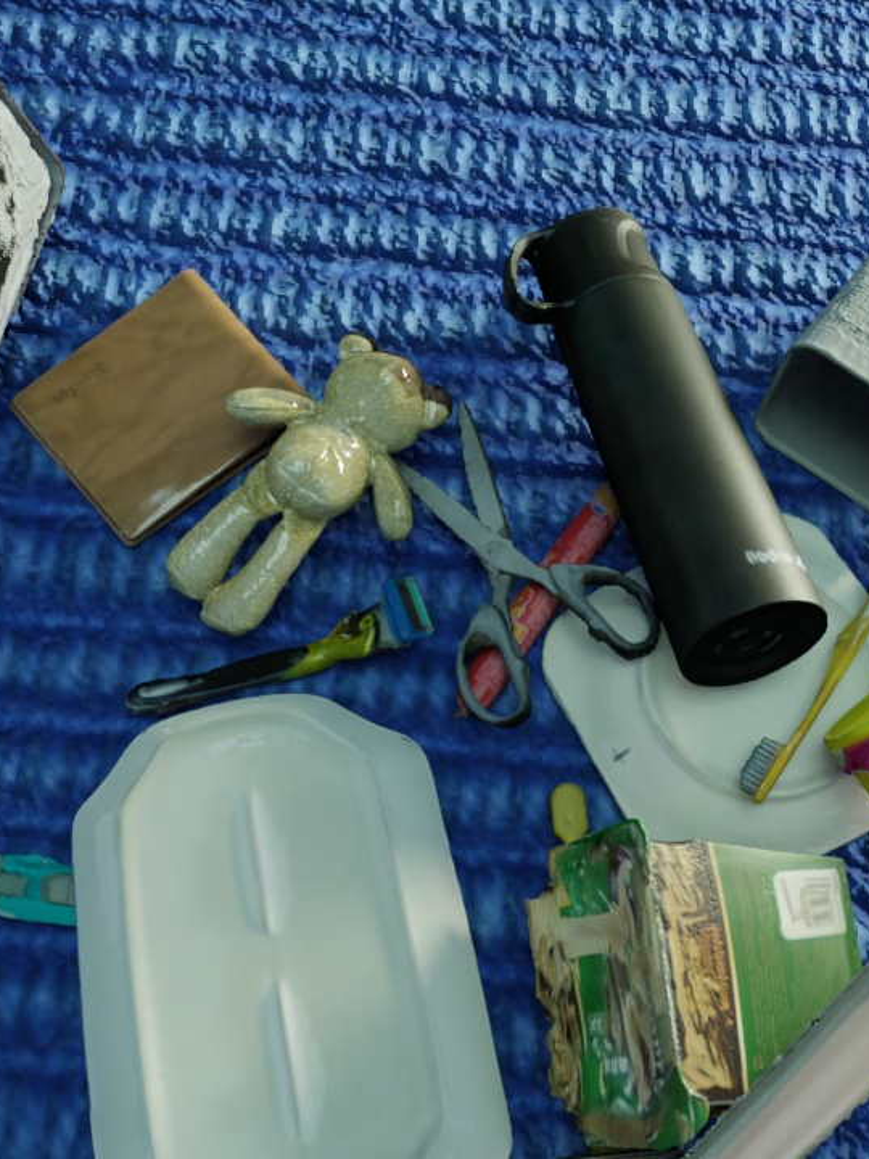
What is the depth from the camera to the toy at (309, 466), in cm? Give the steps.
Edge pixels: (356, 333), (242, 635)
Real size across the view ≈ 15.1 cm
Size in the image = √((356 - 242)² + (635 - 333)²) = 323 px
Focal length ≈ 1480 px
Depth = focal length × real size / size in the image = 1480 × 15.1 / 323 = 69.2 cm
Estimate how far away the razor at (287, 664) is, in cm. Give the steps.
Edge pixels: (131, 713), (422, 592)
Real size across the view ≈ 14.5 cm
Size in the image = √((422 - 131)² + (713 - 592)²) = 315 px
Depth = focal length × real size / size in the image = 1480 × 14.5 / 315 = 68.1 cm
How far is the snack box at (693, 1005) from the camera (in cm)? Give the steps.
Edge pixels: (534, 967), (860, 967)
Real size across the view ≈ 13.1 cm
Size in the image = 860 - 534 = 326 px
Depth = focal length × real size / size in the image = 1480 × 13.1 / 326 = 59.5 cm
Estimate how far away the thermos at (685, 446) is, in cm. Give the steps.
Edge pixels: (553, 223), (767, 675)
Real size across the view ≈ 23.3 cm
Size in the image = √((767 - 553)² + (675 - 223)²) = 500 px
Depth = focal length × real size / size in the image = 1480 × 23.3 / 500 = 69.0 cm
